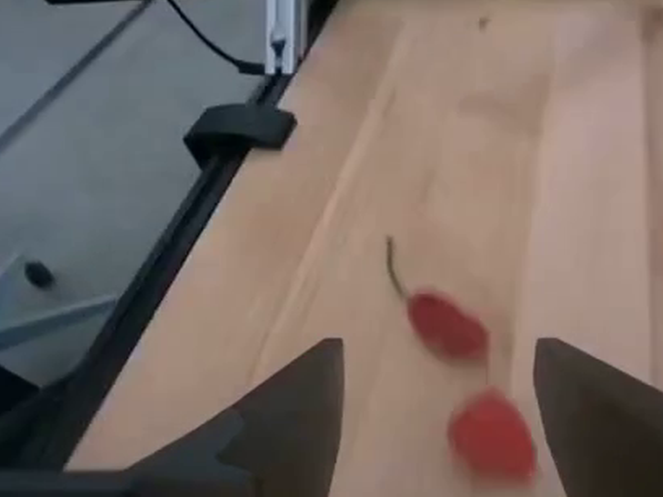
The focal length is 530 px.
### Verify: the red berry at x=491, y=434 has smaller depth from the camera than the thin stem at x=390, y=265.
Yes.

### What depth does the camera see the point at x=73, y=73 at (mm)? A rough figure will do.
~2289 mm.

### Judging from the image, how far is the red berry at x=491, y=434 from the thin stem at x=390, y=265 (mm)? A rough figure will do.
~84 mm.

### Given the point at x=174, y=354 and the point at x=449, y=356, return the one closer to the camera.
The point at x=449, y=356.

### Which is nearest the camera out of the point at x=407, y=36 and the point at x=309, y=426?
The point at x=309, y=426.

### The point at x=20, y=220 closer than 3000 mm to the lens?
Yes.

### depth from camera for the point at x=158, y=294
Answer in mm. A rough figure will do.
~241 mm.

